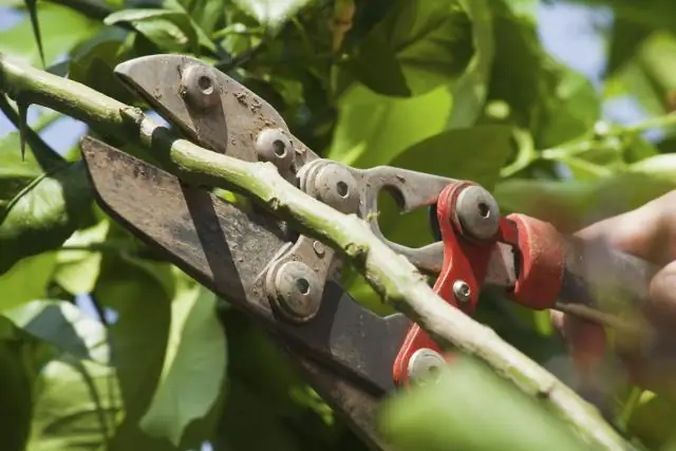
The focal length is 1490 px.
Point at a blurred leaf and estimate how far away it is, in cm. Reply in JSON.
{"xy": [135, 327], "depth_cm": 48.1}
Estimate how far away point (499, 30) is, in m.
0.579
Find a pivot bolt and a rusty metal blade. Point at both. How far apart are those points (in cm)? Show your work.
Pivot bolt: at (297, 290), depth ≈ 38.7 cm
Rusty metal blade: at (239, 260), depth ≈ 38.6 cm
Offset in the image plane ≈ 1.7 cm
Depth offset = 38.7 − 38.6 = 0.1 cm
Distance = √(offset in the image plane² + depth offset²) = √(1.7² + 0.1²) = 1.7 cm
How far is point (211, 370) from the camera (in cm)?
44.7
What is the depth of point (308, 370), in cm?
39.4
